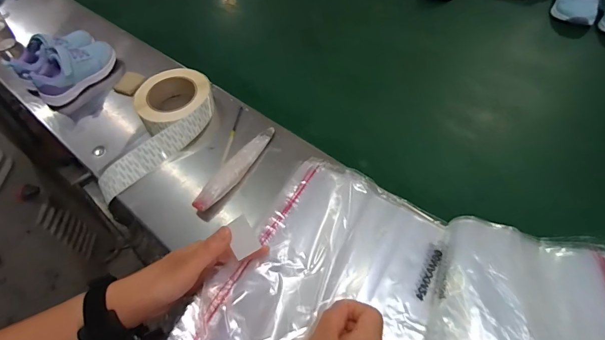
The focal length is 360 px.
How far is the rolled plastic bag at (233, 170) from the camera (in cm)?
51.1
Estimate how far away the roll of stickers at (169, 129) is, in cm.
55.2
